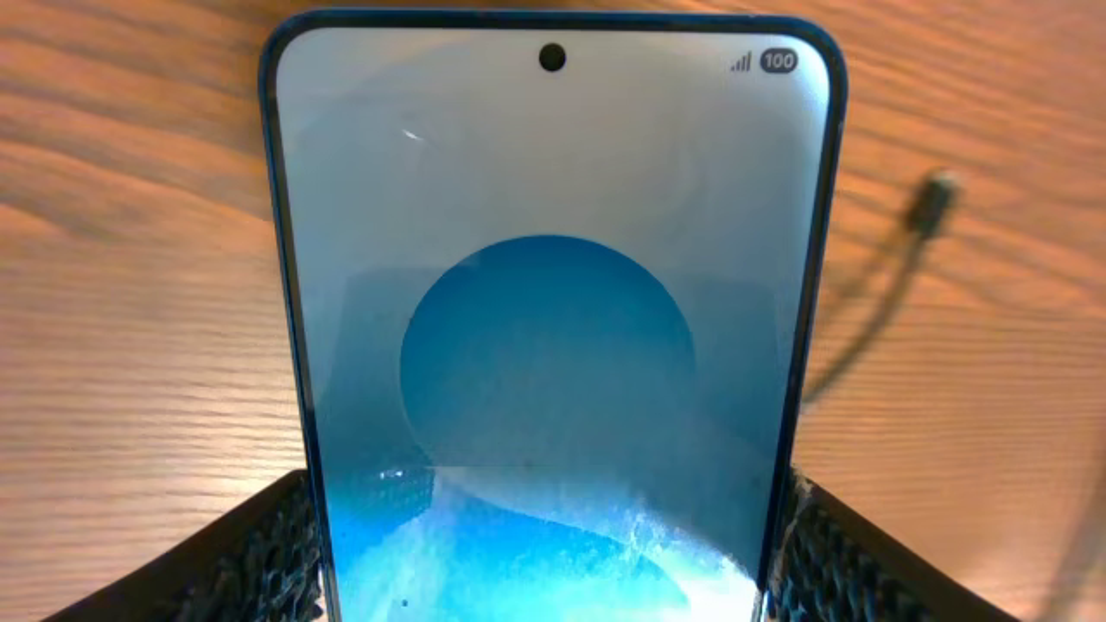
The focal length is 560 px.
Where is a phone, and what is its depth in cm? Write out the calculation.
Location: (550, 171)
Edges: (288, 314), (809, 319)
Size in the image = √((809 − 288)² + (319 − 314)²) = 521 px
Physical size ≈ 7.3 cm
Depth = focal length × physical size ÷ size in the image = 560 × 7.3 ÷ 521 = 7.8 cm
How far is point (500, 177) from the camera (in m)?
0.073
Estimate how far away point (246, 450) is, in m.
0.166
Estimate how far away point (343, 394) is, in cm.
8.1
